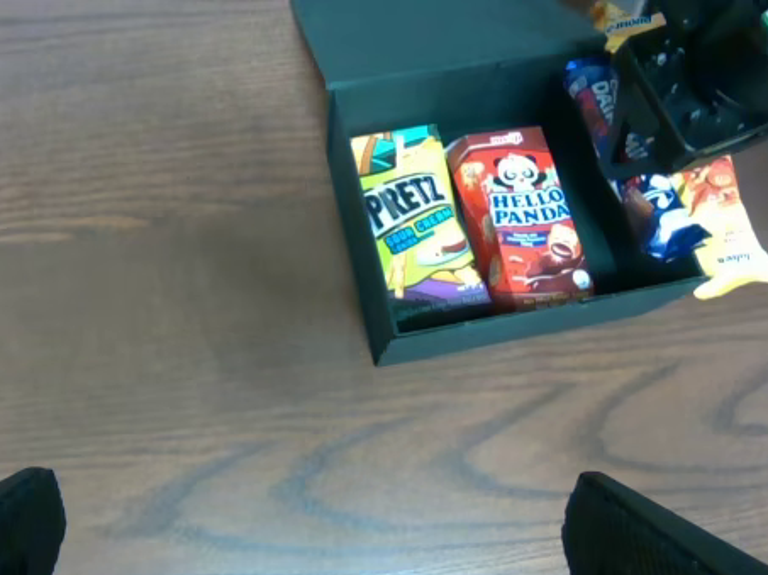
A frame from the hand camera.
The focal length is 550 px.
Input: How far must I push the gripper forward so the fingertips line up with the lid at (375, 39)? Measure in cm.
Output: 38.1 cm
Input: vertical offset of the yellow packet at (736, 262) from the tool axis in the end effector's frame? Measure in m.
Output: down 0.070 m
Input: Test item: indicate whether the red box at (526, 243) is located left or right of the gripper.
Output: right
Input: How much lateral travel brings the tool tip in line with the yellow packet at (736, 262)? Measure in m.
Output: right 0.302 m
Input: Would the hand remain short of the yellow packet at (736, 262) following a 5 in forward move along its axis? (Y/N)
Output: Y
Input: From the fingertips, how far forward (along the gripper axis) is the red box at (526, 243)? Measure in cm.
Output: 27.7 cm
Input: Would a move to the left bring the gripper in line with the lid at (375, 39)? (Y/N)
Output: N
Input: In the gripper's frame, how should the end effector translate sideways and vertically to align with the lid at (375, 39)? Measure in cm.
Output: right 4.8 cm / up 7.0 cm
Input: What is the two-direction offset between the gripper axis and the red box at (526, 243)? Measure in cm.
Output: right 14.4 cm / down 5.2 cm
